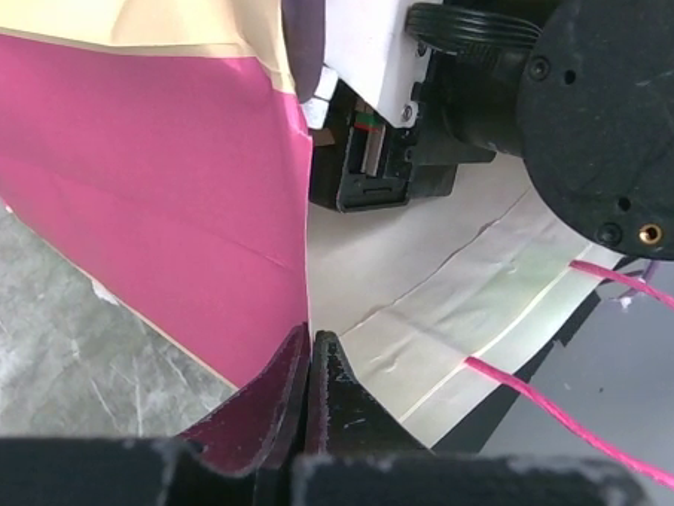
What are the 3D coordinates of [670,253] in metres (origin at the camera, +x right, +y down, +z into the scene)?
(0.061, 0.000, 0.105)

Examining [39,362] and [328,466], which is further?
[39,362]

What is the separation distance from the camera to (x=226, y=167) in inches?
5.58

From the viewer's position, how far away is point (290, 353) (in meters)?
0.123

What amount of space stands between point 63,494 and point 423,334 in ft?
0.626

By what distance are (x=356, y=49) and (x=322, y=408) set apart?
91mm

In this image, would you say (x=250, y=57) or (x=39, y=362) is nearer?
(x=250, y=57)

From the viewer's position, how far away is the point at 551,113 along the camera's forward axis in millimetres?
114

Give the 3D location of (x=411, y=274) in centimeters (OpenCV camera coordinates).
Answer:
(3.1, 0.9, 24.5)

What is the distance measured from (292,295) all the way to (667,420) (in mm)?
487

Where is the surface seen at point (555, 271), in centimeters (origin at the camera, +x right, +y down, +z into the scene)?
(8.7, 0.7, 23.0)

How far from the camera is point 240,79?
0.126 meters

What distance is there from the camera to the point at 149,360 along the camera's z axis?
12.91 inches

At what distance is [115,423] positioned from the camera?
1.023 ft

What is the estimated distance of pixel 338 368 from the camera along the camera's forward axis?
113 mm

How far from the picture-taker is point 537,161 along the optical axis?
0.388 feet

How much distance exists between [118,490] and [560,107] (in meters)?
0.106

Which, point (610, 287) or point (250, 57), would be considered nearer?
point (250, 57)

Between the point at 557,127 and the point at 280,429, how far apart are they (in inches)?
3.06

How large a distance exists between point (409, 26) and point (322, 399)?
0.110 metres

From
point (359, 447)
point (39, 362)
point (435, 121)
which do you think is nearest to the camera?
point (359, 447)

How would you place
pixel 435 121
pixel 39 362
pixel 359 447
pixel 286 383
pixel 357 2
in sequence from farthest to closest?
pixel 39 362 > pixel 435 121 > pixel 357 2 > pixel 286 383 > pixel 359 447

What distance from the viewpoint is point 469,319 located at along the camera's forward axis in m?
0.218
